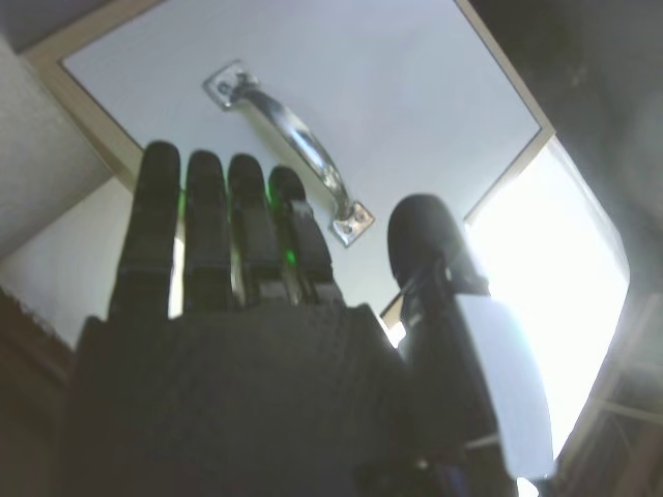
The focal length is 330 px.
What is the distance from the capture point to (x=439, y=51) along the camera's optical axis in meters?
0.254

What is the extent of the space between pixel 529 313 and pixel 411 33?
0.512 m

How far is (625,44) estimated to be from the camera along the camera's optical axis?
54.0cm

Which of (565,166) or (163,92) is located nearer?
(163,92)

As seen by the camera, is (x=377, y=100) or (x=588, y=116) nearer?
(x=377, y=100)

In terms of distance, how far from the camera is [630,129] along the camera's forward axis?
2.016 feet

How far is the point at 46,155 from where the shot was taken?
239mm

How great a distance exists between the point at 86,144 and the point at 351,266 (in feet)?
0.808

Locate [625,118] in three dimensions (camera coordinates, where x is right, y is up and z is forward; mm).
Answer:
(571, 290, 609)

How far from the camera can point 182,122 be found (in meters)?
0.191

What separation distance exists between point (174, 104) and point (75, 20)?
0.219ft

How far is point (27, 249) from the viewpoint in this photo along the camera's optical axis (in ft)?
1.054

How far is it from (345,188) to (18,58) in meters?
0.194

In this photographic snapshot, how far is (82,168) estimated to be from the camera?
29.1 centimetres

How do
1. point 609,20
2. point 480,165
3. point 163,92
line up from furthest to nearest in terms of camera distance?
1. point 609,20
2. point 480,165
3. point 163,92

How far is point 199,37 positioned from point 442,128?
181 mm

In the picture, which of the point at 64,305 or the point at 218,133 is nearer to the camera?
the point at 218,133

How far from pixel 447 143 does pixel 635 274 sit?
2.681 ft

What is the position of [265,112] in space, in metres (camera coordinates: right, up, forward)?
(-0.039, 0.090, 0.191)

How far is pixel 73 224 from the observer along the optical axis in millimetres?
335

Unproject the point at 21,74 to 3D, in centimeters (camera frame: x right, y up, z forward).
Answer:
(-17.4, 10.8, 17.1)

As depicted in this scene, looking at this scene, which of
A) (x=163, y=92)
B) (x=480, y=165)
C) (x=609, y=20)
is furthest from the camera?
(x=609, y=20)

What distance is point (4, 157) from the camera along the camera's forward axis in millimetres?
208
